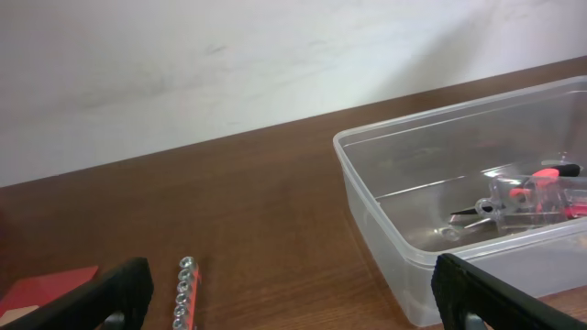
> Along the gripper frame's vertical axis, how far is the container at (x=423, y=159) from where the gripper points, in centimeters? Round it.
Down 8 cm
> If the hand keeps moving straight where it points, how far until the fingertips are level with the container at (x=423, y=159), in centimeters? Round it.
25 cm
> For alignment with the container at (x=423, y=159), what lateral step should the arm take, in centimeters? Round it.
Right 15 cm
